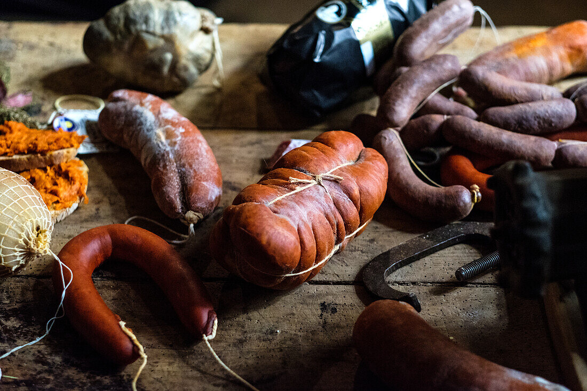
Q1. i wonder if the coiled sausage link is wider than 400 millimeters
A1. nope

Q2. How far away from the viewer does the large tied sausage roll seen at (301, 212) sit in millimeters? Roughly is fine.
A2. That's 541 millimeters.

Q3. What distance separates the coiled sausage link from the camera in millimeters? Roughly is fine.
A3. Approximately 575 millimeters.

